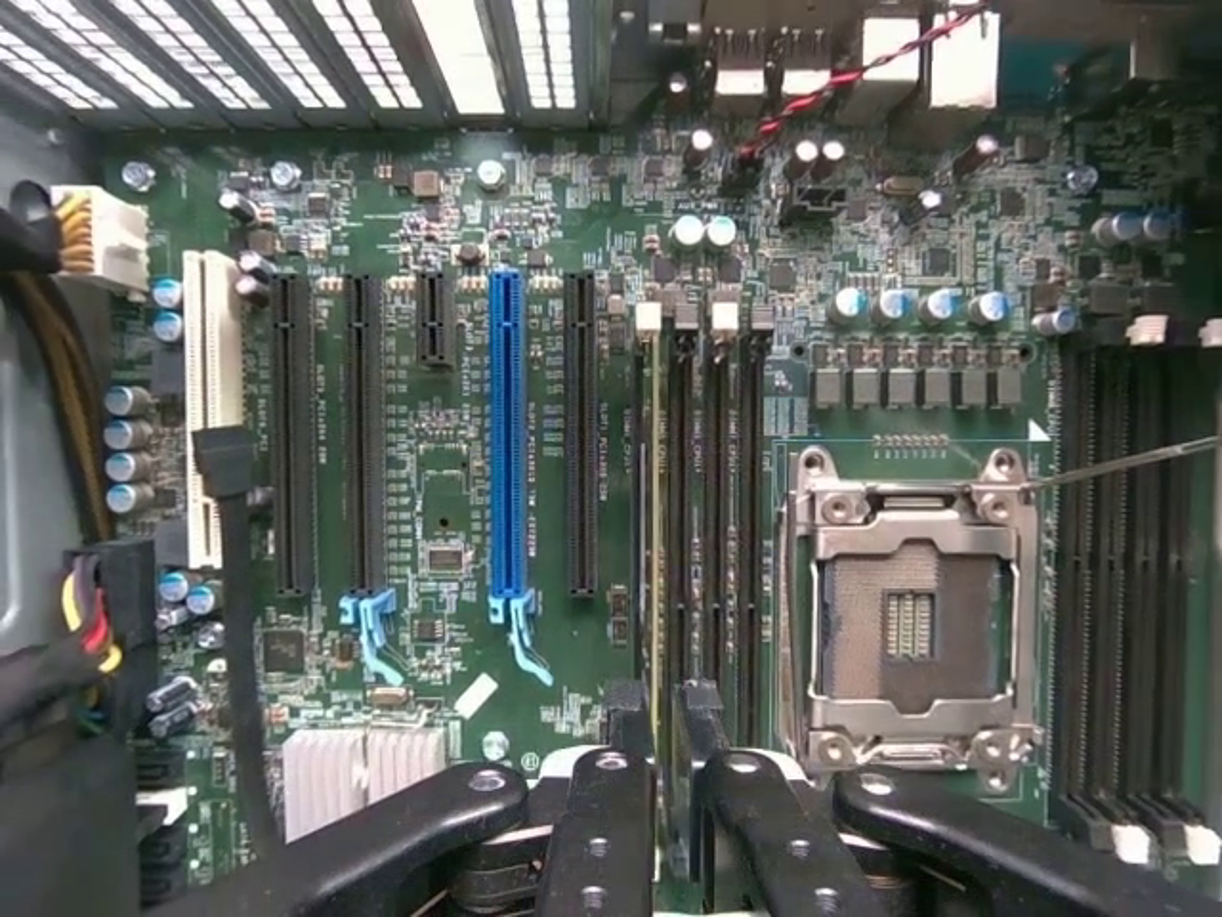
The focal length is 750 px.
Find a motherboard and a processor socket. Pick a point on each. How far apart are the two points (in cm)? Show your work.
Motherboard: pixel (732, 419), depth ≈ 22.1 cm
Processor socket: pixel (913, 644), depth ≈ 22.5 cm
Offset across the image ≈ 8.7 cm
Depth offset = 22.5 - 22.1 = 0.4 cm
Distance = √(offset across the image² + depth offset²) = √(8.7² + 0.4²) = 8.7 cm
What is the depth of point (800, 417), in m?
0.222
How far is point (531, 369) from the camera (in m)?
0.221
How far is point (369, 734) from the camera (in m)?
0.220
